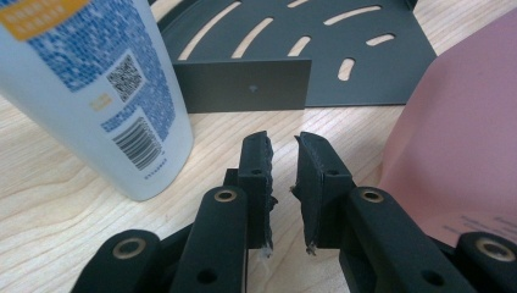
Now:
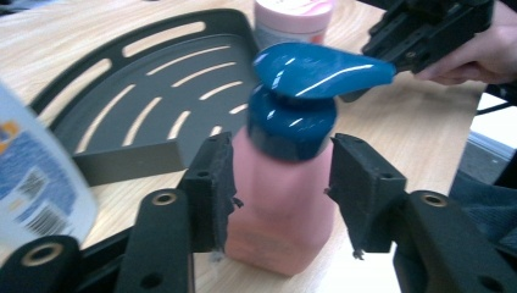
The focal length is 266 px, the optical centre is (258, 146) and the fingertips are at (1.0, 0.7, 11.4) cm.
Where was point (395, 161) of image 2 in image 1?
out of view
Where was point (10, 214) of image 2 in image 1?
[97, 114]
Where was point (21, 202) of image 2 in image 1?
[110, 99]
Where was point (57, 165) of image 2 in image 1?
[157, 63]
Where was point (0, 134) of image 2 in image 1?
out of view
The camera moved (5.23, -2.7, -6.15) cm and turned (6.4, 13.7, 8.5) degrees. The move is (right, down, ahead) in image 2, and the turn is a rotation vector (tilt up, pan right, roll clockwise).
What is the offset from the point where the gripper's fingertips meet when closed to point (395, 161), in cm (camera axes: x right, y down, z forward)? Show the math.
In image 1: out of view, so can't triangulate
Depth ~ 25.8 cm
Right of the camera = (x - centre x) * depth / focal length = (395 - 258) * 25.8 / 266 = 13.3 cm
Down from the camera = (y - centre y) * depth / focal length = (161 - 146) * 25.8 / 266 = 1.5 cm
From the fingertips = (right, down, depth) - fingertips = (13.3, 1.5, 25.8) - (1.0, 0.7, 11.4) = (12.3, 0.8, 14.4) cm
Would the fingertips close on that exact spot? no
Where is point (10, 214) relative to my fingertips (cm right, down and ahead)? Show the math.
In image 1: (97, 114)
Lens distortion: small
With the camera's turn undone = (97, 114) rotated by (-6.4, -13.7, -8.5) degrees = (-8, 175)
Parallax in y = 175 - 214 = -39 px
Pixels from centre = 175 - 146 = 29 px
Depth = (focal length * move down - pixels from centre * move ahead) / parallax = (266 * (-2.7) - 29 * (-6.15)) / (-39) = (-718.2 - (-178.35)) / (-39) = -539.85 / (-39) = 13.8 cm
Right of the camera = (x - centre x) * depth / focal length = (10 - 258) * 13.8 / 266 = -12.9 cm
Down from the camera = (y - centre y) * depth / focal length = (214 - 146) * 13.8 / 266 = 3.5 cm
From the fingertips = (right, down, depth) - fingertips = (-12.9, 3.5, 13.8) - (1.0, 0.7, 11.4) = (-13.9, 2.8, 2.4) cm
Would the fingertips close on that exact spot? no
